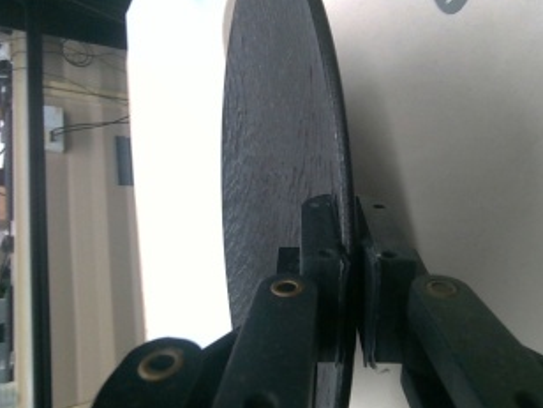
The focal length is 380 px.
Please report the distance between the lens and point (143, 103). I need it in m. 0.555
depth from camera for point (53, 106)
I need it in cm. 151.8
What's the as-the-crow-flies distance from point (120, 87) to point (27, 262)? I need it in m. 0.787
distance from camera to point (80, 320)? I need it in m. 1.413
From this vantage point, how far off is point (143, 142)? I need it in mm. 562
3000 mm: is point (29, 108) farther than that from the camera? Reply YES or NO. NO
